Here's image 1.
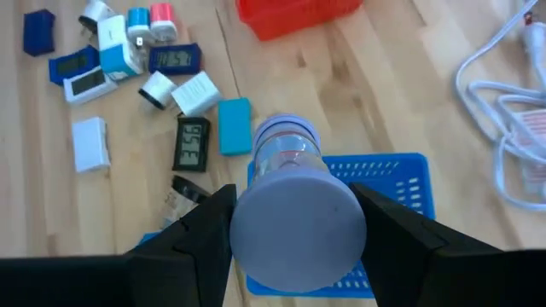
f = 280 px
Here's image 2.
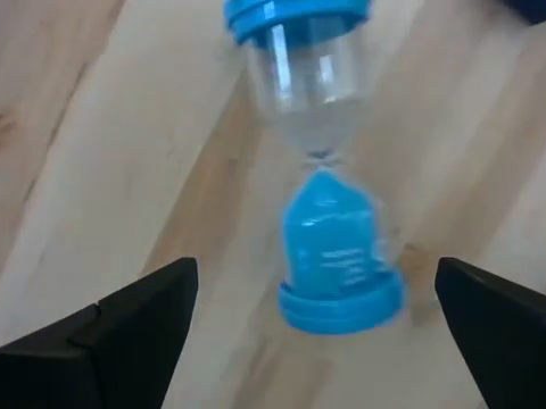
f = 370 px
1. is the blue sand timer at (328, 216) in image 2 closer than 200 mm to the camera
yes
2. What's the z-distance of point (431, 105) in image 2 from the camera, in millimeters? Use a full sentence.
From the lens, point (431, 105) in image 2 is about 138 mm away.
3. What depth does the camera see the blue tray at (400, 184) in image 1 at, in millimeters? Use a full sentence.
The z-distance from the camera to the blue tray at (400, 184) in image 1 is 266 mm.
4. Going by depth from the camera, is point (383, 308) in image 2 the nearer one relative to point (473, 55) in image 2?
yes
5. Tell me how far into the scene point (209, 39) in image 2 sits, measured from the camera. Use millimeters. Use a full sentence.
From where the picture was taken, point (209, 39) in image 2 is about 124 mm away.
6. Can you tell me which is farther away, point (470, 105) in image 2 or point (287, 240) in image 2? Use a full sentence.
In terms of distance to the camera, between point (470, 105) in image 2 and point (287, 240) in image 2 the larger belongs to point (470, 105) in image 2.
